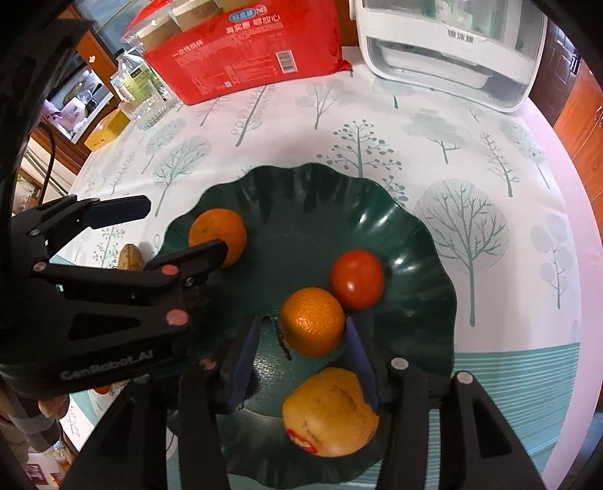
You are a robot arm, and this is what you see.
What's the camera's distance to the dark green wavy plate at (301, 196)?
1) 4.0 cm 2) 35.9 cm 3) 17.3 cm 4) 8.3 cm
3

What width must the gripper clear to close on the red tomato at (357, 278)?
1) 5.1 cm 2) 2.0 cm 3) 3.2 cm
3

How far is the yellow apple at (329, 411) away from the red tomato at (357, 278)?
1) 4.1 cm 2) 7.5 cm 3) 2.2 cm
2

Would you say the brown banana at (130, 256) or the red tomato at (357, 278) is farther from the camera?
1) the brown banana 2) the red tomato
1

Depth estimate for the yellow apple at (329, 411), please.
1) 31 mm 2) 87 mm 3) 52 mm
2

